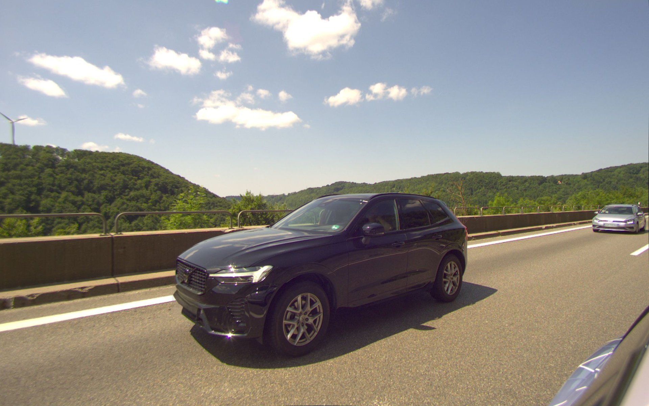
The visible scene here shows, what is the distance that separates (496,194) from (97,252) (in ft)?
98.6

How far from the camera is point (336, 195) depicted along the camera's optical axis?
17.1ft

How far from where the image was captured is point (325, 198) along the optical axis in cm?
534

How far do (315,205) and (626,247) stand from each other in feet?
38.4

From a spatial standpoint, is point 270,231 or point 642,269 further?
point 642,269

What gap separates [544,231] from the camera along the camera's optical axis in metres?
16.5

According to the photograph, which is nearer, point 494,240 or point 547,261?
point 547,261

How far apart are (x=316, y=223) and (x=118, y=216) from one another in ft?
13.6

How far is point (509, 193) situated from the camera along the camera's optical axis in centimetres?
2798

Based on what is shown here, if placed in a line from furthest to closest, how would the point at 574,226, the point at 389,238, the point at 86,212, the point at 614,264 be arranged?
1. the point at 574,226
2. the point at 614,264
3. the point at 86,212
4. the point at 389,238

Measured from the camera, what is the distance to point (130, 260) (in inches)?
247

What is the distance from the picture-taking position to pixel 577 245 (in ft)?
38.6

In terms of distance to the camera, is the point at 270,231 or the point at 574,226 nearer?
the point at 270,231

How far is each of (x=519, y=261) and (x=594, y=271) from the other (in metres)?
1.51

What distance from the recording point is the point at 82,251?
5788 mm

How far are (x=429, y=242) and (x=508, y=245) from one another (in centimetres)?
860

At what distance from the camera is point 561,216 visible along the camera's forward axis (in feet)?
72.9

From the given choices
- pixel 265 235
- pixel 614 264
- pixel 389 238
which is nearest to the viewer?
pixel 265 235

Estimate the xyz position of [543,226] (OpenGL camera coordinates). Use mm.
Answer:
(12198, -1438, -18373)

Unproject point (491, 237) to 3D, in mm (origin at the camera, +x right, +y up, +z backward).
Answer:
(7098, -1532, -13911)

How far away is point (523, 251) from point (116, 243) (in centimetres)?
1073

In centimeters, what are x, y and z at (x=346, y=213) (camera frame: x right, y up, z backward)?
(43, -23, -545)

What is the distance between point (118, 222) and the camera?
6332 mm
